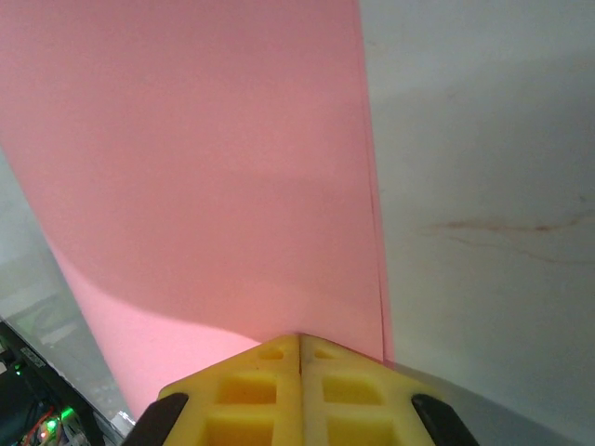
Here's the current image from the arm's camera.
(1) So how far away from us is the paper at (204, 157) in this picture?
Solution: That's 8.3 centimetres.
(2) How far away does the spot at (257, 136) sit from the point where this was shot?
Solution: About 7.1 centimetres from the camera.
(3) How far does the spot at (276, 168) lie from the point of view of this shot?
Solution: 7.2 centimetres from the camera.
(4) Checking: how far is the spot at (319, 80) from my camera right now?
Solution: About 5.9 centimetres from the camera.
